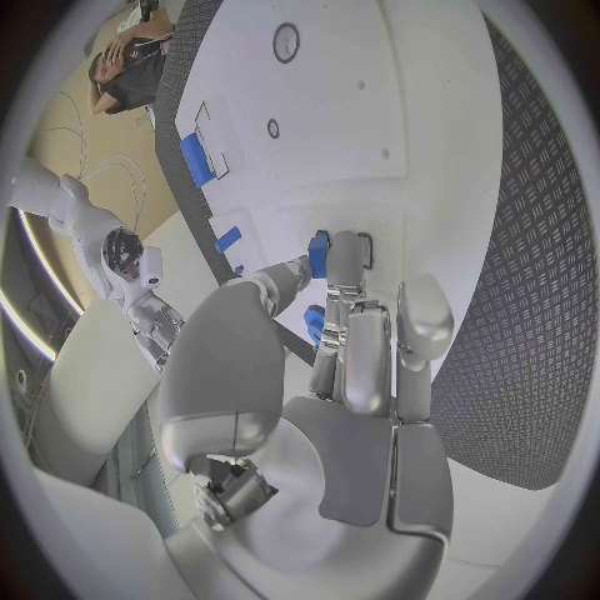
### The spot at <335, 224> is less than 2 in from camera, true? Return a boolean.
False

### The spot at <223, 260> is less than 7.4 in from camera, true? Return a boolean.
False

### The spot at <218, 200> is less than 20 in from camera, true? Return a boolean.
True

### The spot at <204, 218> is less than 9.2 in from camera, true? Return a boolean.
False

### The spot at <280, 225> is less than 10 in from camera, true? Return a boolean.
True

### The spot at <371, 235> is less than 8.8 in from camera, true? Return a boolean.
True

